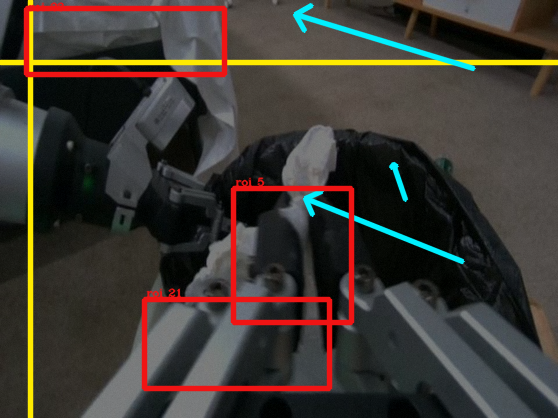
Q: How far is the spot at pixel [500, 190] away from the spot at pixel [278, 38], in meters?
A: 1.32 meters
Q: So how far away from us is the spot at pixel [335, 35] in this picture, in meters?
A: 1.72 meters
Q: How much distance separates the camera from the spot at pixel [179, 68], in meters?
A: 0.58 meters
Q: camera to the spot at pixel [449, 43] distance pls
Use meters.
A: 1.62 meters
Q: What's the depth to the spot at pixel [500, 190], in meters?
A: 0.82 meters
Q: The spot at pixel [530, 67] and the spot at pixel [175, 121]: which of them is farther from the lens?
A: the spot at pixel [530, 67]
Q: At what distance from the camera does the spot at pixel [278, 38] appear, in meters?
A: 1.71 meters
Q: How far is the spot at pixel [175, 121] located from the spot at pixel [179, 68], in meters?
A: 0.41 meters
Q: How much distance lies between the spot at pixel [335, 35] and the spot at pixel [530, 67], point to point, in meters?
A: 0.99 meters
